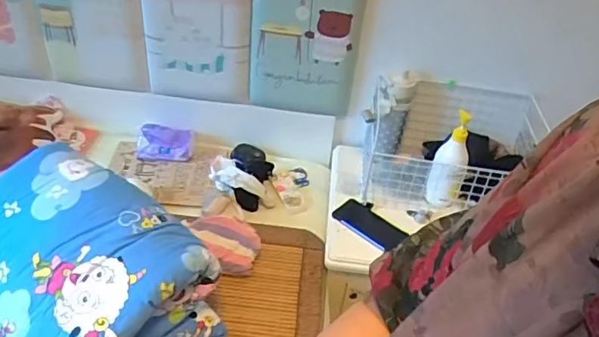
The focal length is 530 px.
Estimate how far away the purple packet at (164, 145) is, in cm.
134.1
